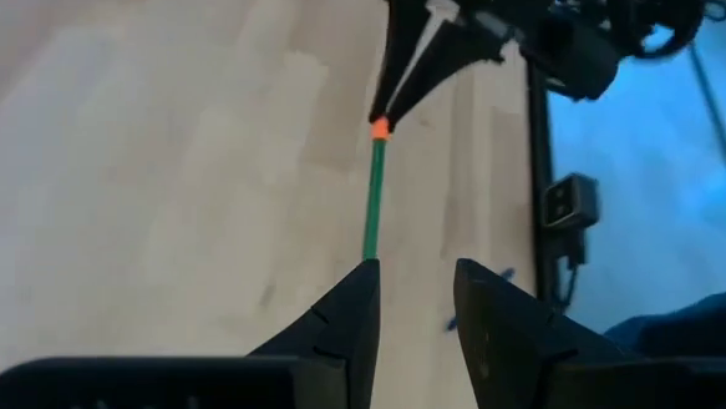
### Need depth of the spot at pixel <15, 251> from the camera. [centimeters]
28.5

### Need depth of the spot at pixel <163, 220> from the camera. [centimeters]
31.9

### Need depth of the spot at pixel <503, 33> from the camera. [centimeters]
21.2

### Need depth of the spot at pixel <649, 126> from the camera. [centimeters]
178.8

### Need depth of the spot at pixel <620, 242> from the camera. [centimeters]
142.6

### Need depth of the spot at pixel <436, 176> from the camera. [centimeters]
40.0

